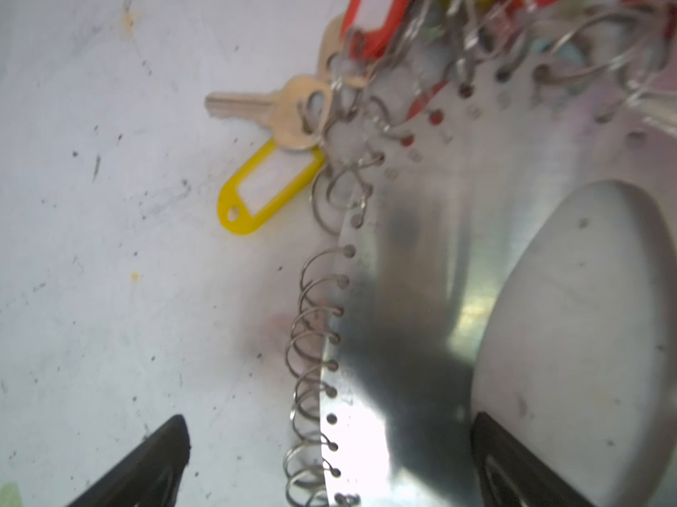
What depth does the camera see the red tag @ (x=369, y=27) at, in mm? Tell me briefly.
Close to 93 millimeters.
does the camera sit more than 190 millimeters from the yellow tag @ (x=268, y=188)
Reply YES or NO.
NO.
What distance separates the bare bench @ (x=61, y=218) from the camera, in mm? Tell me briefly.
It's about 135 millimeters away.
